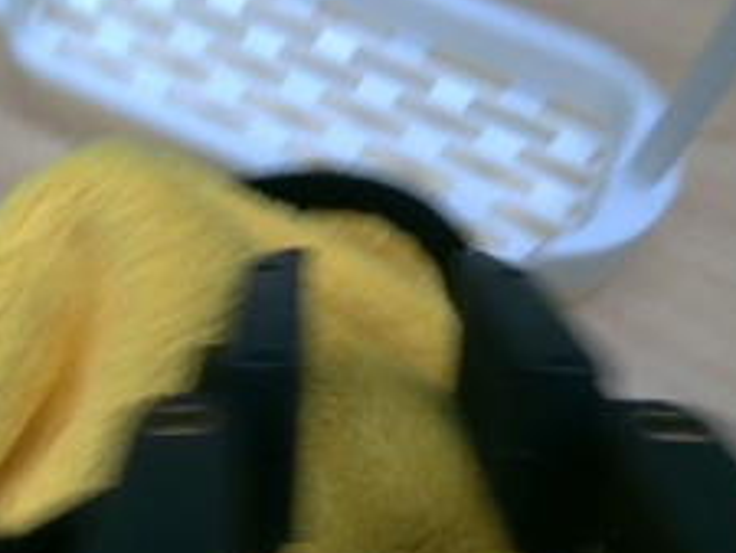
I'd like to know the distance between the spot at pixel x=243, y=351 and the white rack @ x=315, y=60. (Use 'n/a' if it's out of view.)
116 mm

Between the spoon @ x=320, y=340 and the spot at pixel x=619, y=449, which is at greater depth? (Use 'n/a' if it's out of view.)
n/a

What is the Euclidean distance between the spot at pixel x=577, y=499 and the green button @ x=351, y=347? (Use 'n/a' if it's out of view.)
n/a

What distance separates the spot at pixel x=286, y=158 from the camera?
155 mm

